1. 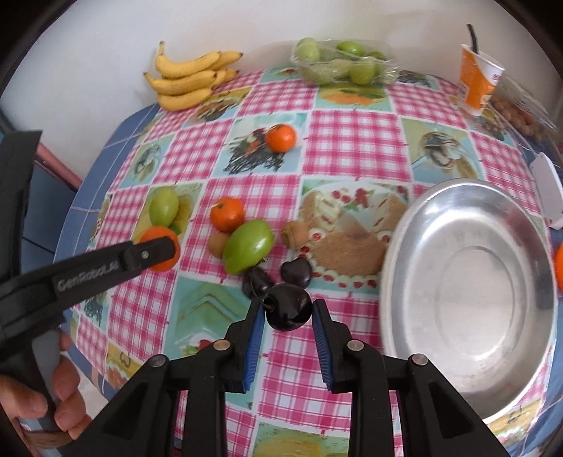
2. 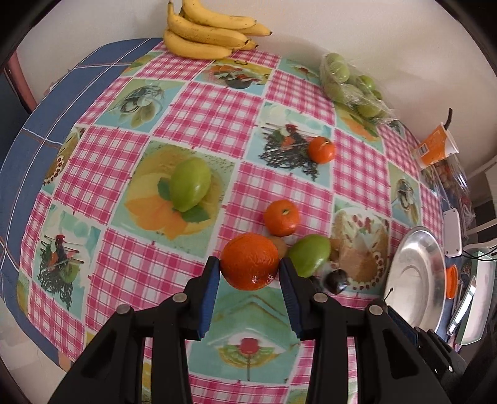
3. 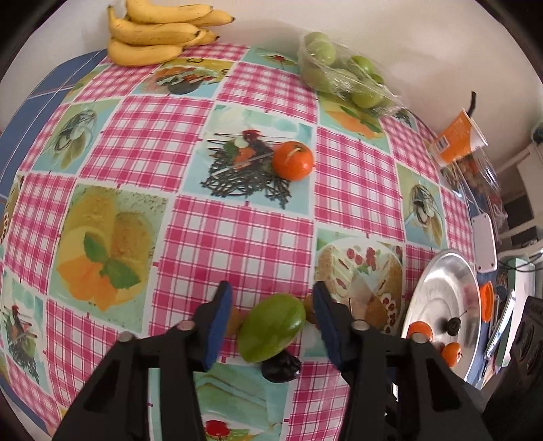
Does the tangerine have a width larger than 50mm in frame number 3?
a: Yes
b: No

b

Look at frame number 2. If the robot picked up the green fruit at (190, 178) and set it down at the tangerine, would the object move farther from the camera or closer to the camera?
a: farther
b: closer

b

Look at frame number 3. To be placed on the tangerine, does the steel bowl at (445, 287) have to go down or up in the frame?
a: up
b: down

a

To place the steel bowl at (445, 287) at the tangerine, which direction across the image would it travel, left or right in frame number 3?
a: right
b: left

b

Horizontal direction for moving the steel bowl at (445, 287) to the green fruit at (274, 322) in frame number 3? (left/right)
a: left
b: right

a

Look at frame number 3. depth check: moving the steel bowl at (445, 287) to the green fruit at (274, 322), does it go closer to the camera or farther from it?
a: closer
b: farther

a

